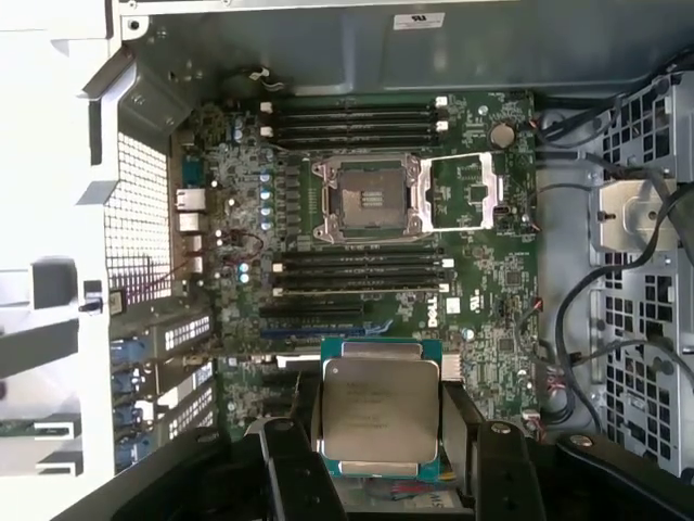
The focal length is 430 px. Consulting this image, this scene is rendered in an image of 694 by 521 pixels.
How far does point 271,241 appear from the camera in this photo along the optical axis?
376mm

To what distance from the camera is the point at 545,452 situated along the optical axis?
0.11 meters

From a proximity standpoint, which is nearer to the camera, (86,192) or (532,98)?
(86,192)

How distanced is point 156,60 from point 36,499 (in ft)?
1.40

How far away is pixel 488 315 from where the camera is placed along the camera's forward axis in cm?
37.7

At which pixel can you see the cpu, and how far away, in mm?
(380, 408), 158 mm

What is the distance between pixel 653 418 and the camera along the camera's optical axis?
322mm

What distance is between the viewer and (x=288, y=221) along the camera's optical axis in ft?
1.21

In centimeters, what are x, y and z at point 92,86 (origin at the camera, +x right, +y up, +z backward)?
(-14.0, 9.9, -23.3)

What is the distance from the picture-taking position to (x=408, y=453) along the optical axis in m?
0.16

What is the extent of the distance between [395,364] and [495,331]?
247mm

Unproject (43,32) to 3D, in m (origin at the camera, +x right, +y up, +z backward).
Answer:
(-0.284, 0.219, -0.397)

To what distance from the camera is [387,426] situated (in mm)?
158

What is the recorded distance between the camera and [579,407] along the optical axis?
1.241ft

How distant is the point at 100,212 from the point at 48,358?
0.20 meters

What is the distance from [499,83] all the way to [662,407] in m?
0.28

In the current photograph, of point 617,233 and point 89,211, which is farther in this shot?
point 617,233

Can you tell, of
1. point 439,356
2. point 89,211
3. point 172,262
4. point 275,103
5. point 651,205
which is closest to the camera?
point 439,356
